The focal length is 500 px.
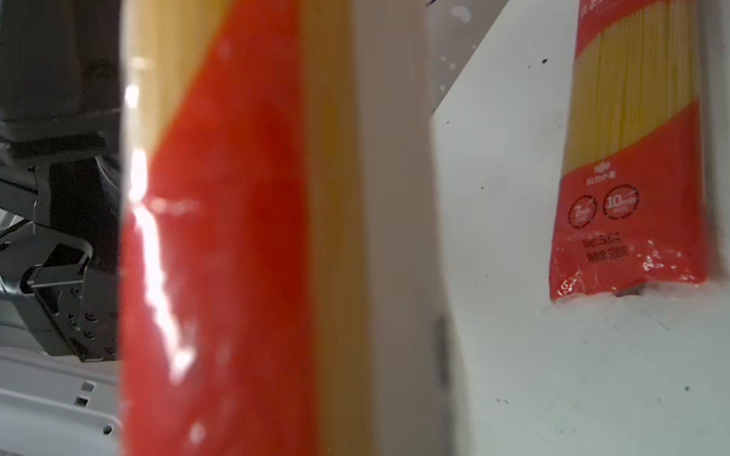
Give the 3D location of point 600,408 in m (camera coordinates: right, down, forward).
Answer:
(0.120, 0.085, 0.306)

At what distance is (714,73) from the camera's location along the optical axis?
0.334 m

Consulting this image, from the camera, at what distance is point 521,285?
386 mm

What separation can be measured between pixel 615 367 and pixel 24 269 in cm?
31.5

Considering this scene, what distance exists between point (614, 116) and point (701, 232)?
91 millimetres

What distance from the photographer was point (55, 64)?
100 millimetres

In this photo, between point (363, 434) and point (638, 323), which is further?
point (638, 323)

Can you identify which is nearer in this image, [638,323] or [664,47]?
[638,323]

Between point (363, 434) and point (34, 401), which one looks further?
point (34, 401)

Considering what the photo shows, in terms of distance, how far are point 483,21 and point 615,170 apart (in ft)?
1.281

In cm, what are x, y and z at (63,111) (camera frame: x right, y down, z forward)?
(-7.3, -2.6, 10.9)

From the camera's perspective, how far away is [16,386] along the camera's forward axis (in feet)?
1.055

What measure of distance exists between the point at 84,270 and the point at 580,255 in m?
0.280

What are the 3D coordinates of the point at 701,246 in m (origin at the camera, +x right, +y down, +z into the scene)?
(0.165, 0.005, 0.286)

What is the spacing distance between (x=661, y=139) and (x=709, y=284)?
7.8cm

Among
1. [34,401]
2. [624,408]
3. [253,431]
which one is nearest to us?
[253,431]

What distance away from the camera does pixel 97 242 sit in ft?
0.750

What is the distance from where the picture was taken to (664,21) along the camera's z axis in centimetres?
34.9

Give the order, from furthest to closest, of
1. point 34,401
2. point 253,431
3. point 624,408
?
1. point 34,401
2. point 624,408
3. point 253,431

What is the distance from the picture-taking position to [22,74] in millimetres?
99

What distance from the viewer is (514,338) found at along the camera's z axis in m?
0.372

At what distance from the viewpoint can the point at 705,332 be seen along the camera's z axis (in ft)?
0.920

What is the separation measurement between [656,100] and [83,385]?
0.408m
